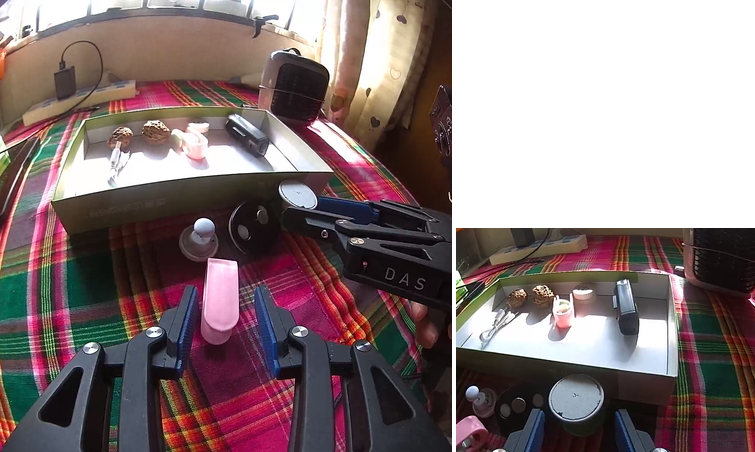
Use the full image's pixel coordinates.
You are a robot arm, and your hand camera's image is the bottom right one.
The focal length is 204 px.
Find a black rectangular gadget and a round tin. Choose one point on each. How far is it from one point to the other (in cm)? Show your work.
Black rectangular gadget: at (627, 311), depth ≈ 17.6 cm
Round tin: at (577, 408), depth ≈ 11.8 cm
Gap in the image plane ≈ 8.6 cm
Depth gap = 17.6 - 11.8 = 5.8 cm
Distance = √(gap in the image plane² + depth gap²) = √(8.6² + 5.8²) = 10.4 cm
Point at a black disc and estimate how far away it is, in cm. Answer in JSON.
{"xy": [519, 406], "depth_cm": 13.3}
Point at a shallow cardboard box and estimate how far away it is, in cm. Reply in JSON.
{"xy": [673, 326], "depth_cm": 14.8}
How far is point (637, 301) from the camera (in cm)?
22.6
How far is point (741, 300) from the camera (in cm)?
20.7
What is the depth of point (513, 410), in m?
0.13
